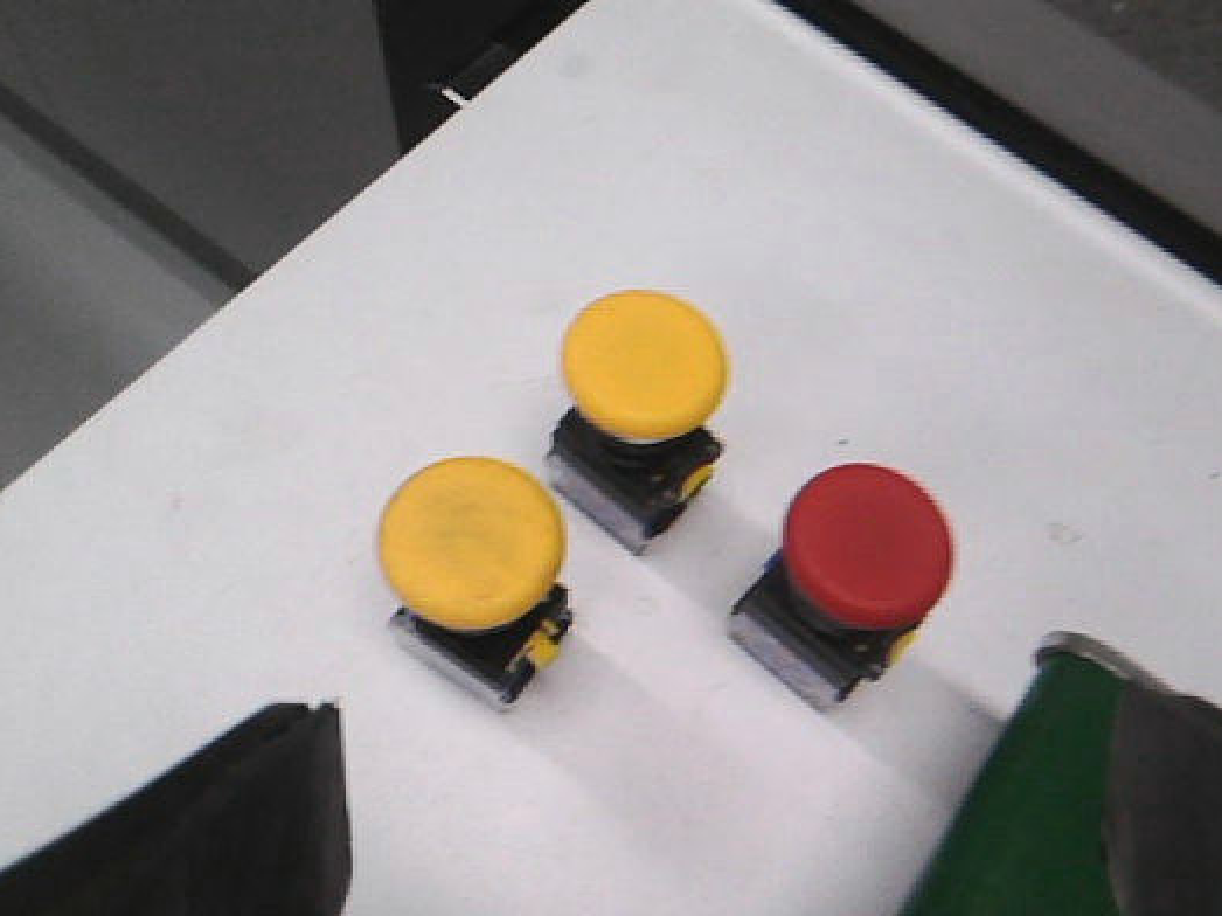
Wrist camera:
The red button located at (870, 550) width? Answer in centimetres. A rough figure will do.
About 4 centimetres.
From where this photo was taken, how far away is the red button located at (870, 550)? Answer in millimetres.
About 245 millimetres from the camera.
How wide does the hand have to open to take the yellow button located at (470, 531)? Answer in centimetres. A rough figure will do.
Best guess: 4 centimetres.
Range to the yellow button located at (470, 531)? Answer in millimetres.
Depth: 235 millimetres.
